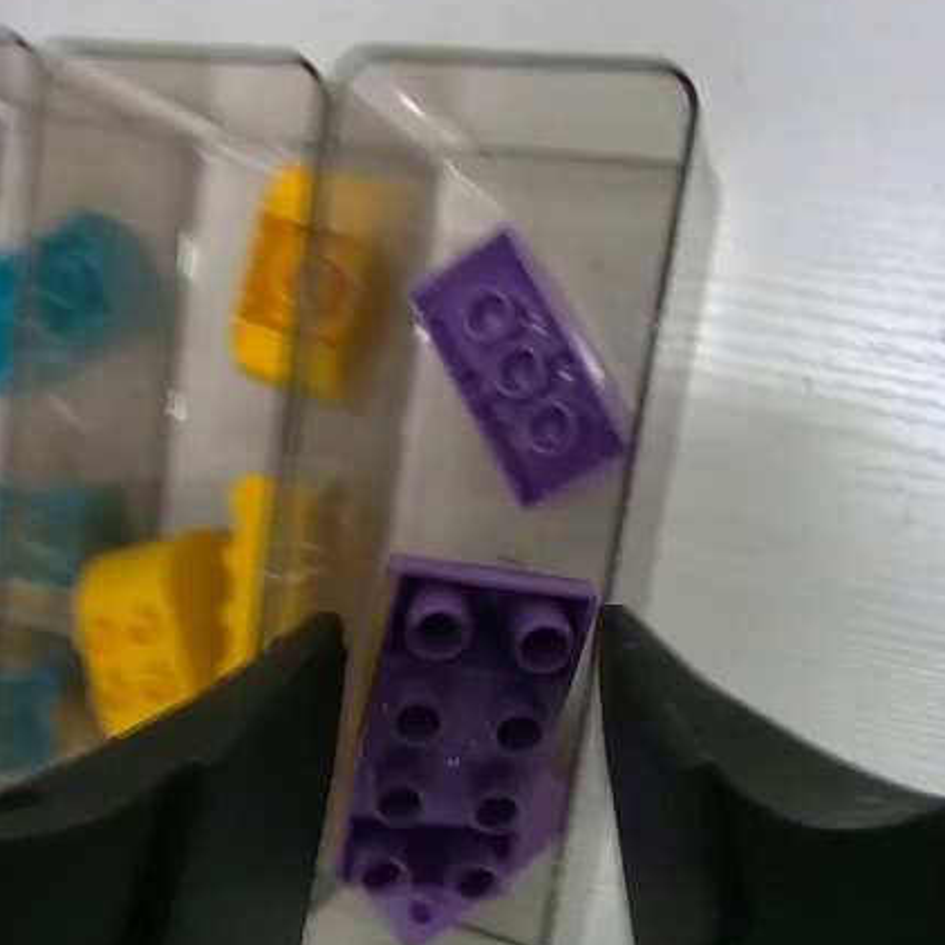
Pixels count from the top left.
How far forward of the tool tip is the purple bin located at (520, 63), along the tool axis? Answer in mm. approximately 99 mm
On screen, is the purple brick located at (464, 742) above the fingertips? no
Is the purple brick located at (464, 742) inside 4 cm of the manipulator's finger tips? yes
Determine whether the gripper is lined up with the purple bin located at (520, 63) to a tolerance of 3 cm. no
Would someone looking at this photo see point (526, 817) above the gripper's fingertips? no
